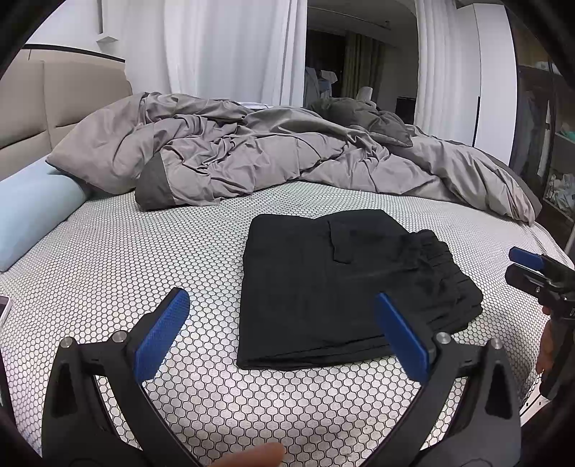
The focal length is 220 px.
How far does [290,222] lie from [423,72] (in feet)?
7.69

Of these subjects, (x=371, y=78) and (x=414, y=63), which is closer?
(x=414, y=63)

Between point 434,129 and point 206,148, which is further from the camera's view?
point 434,129

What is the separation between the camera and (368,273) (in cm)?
28.4

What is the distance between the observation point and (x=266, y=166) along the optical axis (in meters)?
0.61

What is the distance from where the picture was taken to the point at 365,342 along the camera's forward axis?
20.2 centimetres

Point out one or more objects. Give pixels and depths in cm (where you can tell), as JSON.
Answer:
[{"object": "bed", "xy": [144, 259], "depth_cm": 32.5}, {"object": "folded pants", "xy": [338, 287], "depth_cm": 26.1}, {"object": "duvet", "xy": [273, 158], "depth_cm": 63.4}, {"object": "pillow", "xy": [32, 208]}]

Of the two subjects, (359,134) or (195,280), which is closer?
(195,280)

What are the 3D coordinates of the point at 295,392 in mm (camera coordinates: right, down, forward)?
(13, 153, 162)

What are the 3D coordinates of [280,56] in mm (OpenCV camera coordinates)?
(-11, -1328, 1341)

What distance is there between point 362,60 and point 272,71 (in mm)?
2888

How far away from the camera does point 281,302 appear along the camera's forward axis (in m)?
0.24

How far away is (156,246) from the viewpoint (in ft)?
1.19

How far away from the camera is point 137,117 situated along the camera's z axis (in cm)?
59.1

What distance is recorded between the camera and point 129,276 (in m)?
0.28

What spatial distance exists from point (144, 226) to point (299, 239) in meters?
0.34

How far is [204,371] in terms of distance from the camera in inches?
6.84

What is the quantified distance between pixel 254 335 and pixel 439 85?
260.4 cm
